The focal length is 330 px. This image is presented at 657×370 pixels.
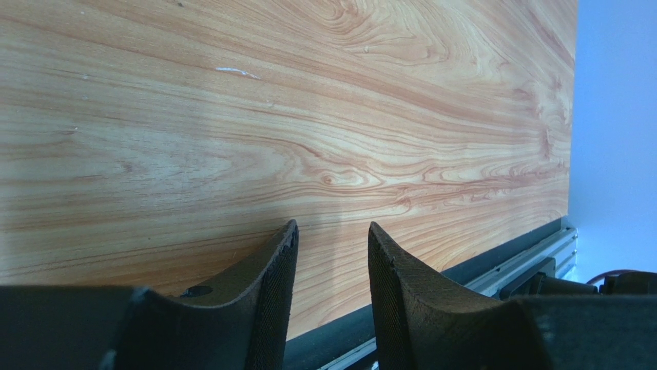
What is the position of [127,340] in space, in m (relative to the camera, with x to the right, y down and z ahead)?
(-0.021, 0.015, 0.033)

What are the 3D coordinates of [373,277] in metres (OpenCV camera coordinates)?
(0.015, 0.033, 0.124)

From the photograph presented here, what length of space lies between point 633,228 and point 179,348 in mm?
750

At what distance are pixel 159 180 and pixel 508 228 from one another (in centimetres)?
35.3

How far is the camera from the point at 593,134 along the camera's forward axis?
1.898ft

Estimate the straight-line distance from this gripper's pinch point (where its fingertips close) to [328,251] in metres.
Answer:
0.024

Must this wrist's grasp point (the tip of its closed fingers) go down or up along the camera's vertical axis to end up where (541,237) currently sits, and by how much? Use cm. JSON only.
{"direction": "down", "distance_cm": 5.7}

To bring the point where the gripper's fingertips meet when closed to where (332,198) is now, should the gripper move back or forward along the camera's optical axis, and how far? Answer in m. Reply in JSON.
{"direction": "forward", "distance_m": 0.021}

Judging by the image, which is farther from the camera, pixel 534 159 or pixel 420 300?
pixel 534 159

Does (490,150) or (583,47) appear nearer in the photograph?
(490,150)

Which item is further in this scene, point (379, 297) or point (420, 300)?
point (379, 297)

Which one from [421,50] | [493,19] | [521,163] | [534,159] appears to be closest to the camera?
[421,50]

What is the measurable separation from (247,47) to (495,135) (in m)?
0.267

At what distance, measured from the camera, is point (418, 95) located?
222mm

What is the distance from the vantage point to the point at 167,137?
0.113 m

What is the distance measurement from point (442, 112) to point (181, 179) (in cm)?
19.3

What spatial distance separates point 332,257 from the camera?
0.172 metres

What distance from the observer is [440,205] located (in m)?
0.250

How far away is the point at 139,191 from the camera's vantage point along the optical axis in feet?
0.354

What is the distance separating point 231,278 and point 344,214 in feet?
0.320

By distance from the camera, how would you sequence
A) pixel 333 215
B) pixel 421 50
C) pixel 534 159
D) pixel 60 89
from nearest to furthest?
pixel 60 89, pixel 333 215, pixel 421 50, pixel 534 159

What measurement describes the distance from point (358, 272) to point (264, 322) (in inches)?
4.44

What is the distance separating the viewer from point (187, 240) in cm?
11.9

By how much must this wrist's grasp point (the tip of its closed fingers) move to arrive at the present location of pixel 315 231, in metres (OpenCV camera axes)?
(-0.008, 0.002, 0.014)

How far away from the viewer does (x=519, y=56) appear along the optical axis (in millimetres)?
357

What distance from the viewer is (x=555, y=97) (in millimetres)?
475

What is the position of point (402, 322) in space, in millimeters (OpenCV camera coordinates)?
(16, 30, 75)
